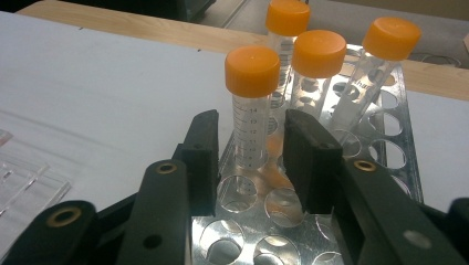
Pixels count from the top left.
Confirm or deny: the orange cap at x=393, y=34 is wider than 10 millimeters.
Yes
